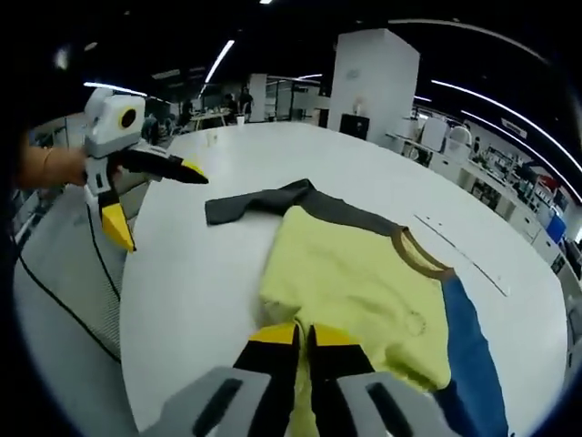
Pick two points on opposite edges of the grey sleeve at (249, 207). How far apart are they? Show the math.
True size: about 19.8 cm
Opposite edges: (206, 217), (307, 194)
Apparent size = sqrt((307 - 206)^2 + (217 - 194)^2) = 104 px
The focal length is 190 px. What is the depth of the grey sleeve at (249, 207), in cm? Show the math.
Distance from the camera = focal length * true size / apparent size = 190 * 19.8 / 104 = 36.2 cm
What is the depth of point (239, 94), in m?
4.57
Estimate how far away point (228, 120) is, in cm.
431.1
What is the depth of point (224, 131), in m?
1.11
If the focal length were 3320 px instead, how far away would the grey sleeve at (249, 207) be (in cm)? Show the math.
Distance from the camera = focal length * true size / apparent size = 3320 * 19.8 / 104 = 632.1 cm
